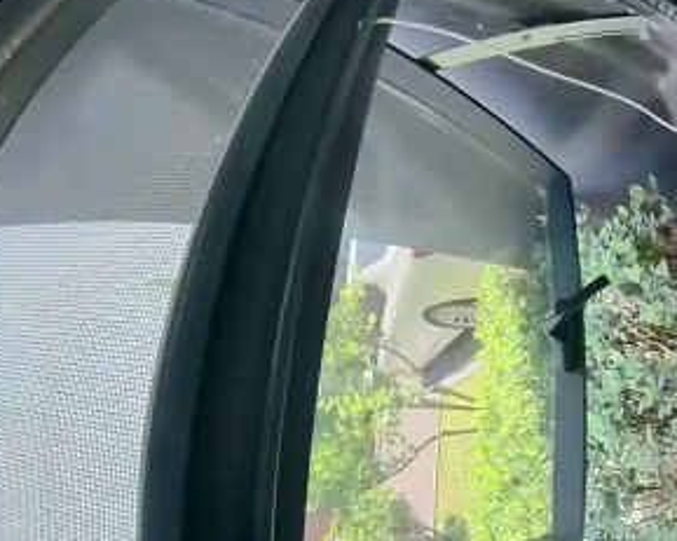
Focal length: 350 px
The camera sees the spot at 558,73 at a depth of 0.484 m.
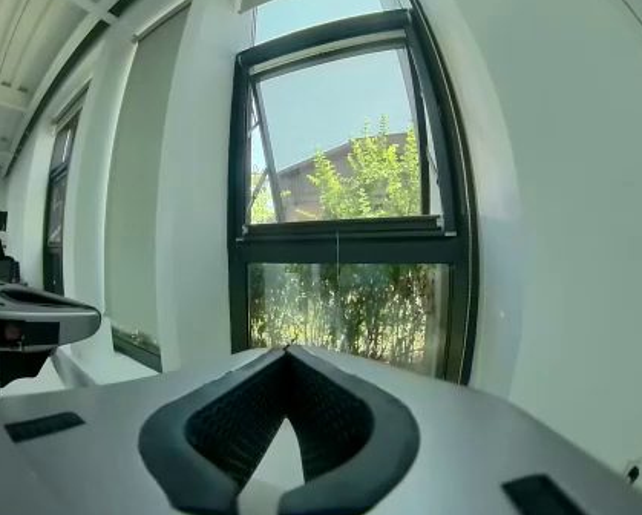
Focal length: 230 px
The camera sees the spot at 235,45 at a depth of 0.725 m.
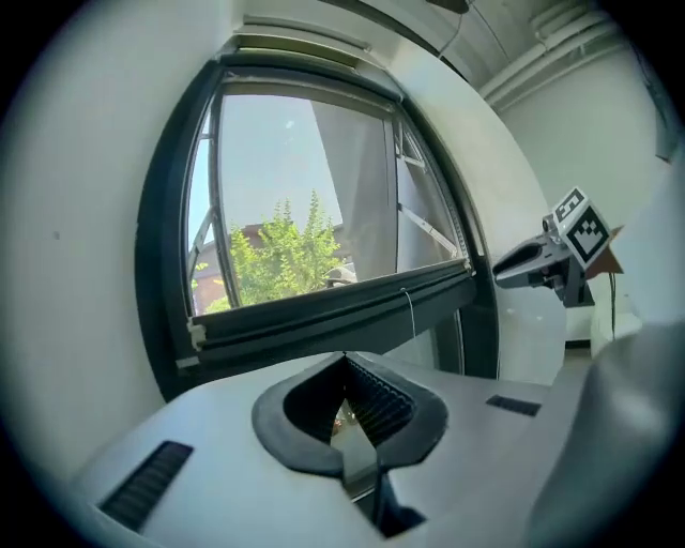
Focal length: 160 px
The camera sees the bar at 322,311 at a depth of 0.226 m.
